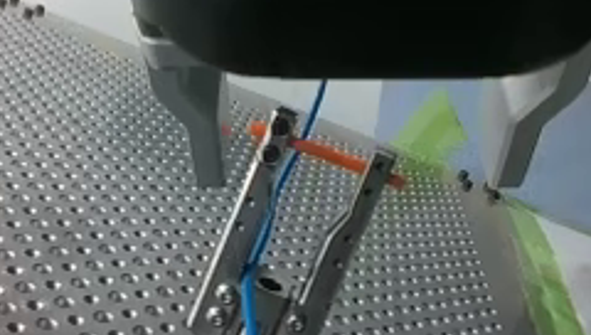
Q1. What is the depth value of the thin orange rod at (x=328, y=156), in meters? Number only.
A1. 0.179

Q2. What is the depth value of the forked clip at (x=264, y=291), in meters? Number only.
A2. 0.189

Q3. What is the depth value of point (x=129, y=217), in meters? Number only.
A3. 0.464

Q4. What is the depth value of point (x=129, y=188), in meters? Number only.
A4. 0.502

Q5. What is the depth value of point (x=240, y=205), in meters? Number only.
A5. 0.182

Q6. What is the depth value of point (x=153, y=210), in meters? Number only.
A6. 0.490

